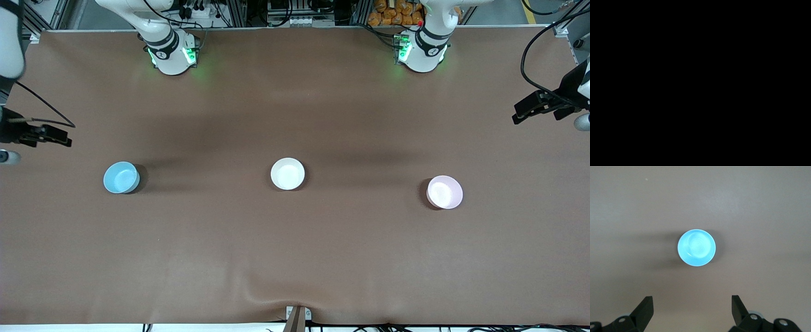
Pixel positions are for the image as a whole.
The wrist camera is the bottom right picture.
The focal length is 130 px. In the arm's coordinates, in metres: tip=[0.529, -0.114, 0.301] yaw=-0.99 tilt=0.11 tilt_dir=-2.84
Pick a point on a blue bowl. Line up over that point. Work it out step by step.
Blue bowl: pixel (696, 247)
Spot straight below the gripper: (699, 247)
Offset right in the picture: about -0.012 m
Offset up in the picture: about -0.003 m
Picture right, in the arm's axes = (cos(yaw), sin(yaw)) = (cos(-0.99), sin(-0.99)) = (0.549, -0.836)
Picture up, in the arm's axes = (-sin(yaw), cos(yaw)) = (0.836, 0.549)
Move = offset right * picture right + offset up * picture up = -0.012 * (0.549, -0.836) + (-0.003) * (0.836, 0.549) = (-0.009, 0.008) m
Goal = tip + move = (0.529, -0.114) + (-0.009, 0.008) = (0.520, -0.106) m
Distance to move = sqrt((-0.009)^2 + 0.008^2) = 0.012 m
Lined up before moving (within 0.02 m)? 0.012 < 0.02, so yes
